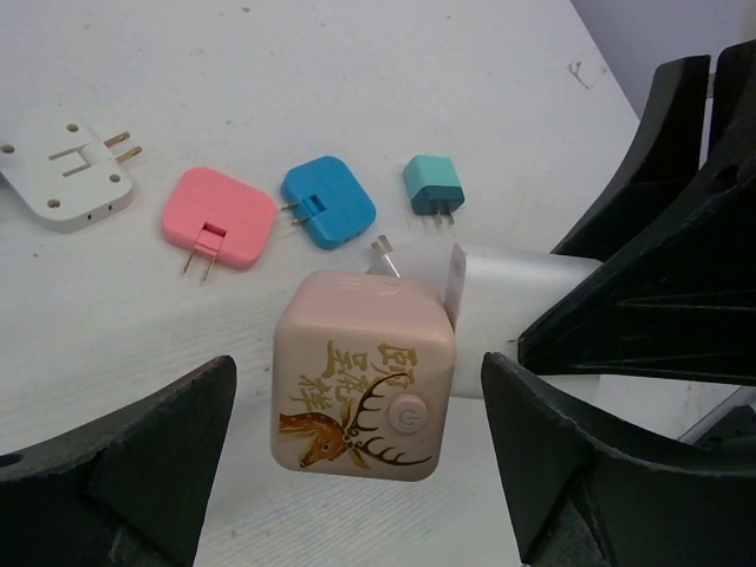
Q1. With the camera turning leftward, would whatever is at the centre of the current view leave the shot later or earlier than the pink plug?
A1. earlier

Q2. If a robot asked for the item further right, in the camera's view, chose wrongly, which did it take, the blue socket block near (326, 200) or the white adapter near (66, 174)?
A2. the white adapter

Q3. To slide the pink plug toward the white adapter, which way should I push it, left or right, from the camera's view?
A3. left

